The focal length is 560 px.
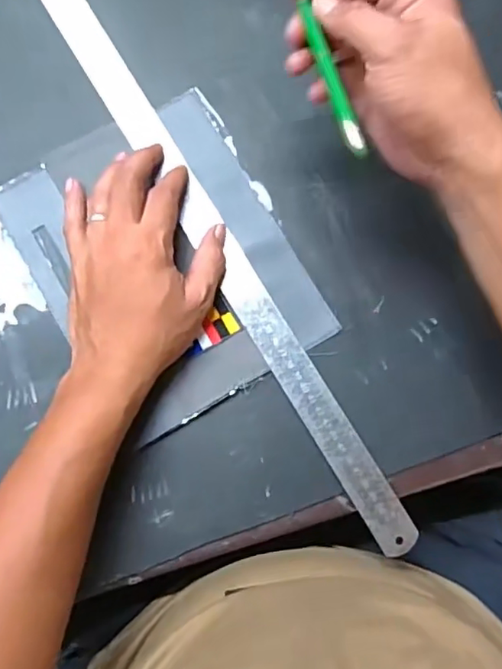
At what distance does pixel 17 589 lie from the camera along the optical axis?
0.987ft

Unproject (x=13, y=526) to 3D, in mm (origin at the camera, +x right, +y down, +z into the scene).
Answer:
(-133, 107, 312)

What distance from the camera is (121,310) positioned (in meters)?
0.36

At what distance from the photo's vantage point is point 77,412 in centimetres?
34.4

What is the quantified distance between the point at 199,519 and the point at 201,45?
36.5 cm

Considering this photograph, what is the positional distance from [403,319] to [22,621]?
1.019 ft

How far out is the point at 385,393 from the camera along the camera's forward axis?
408 millimetres

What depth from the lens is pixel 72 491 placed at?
1.081 feet

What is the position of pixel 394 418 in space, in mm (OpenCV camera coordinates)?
(104, 60, 405)

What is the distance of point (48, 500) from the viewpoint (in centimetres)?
31.9

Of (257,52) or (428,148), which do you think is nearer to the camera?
(428,148)

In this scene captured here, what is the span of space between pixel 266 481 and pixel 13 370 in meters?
0.20

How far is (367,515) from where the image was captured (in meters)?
0.39

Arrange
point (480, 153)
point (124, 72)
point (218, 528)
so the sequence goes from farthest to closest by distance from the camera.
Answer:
1. point (124, 72)
2. point (218, 528)
3. point (480, 153)

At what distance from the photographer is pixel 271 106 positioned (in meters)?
0.44

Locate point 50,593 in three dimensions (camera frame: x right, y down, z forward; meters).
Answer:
(-0.113, 0.146, 0.316)

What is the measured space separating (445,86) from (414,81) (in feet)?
0.05

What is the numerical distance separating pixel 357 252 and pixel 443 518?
250mm

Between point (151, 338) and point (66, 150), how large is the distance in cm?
17.5

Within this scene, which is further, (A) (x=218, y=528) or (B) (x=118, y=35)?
(B) (x=118, y=35)

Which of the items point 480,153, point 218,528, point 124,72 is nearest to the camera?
point 480,153

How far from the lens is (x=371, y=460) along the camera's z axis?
15.62 inches

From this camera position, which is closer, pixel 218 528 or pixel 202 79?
pixel 218 528
